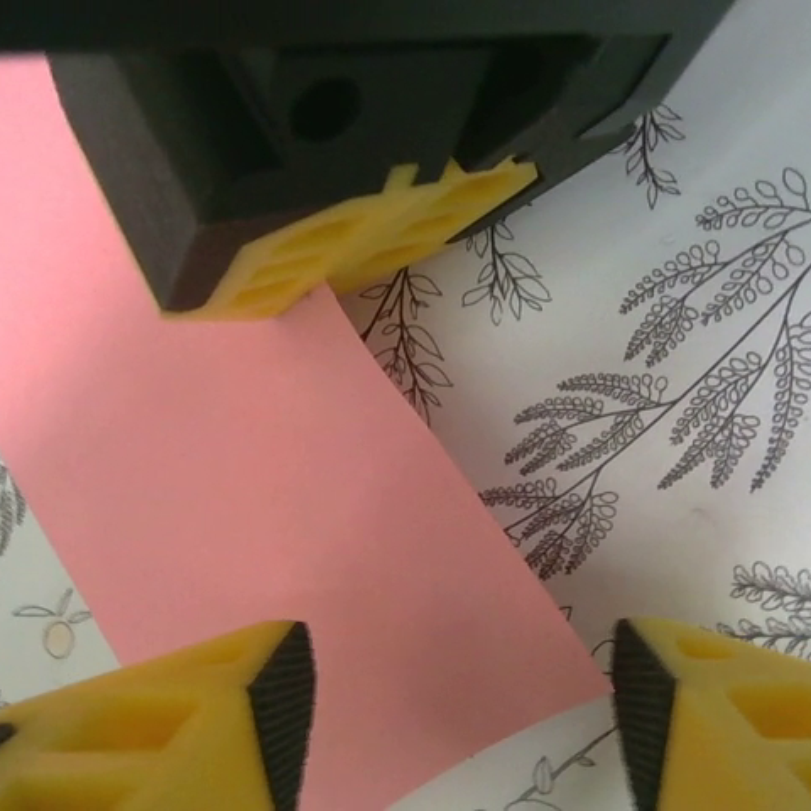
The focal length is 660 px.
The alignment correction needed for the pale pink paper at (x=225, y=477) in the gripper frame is 4.6 centimetres left and 0.3 centimetres up.
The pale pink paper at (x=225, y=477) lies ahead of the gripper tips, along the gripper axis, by 4.1 centimetres.
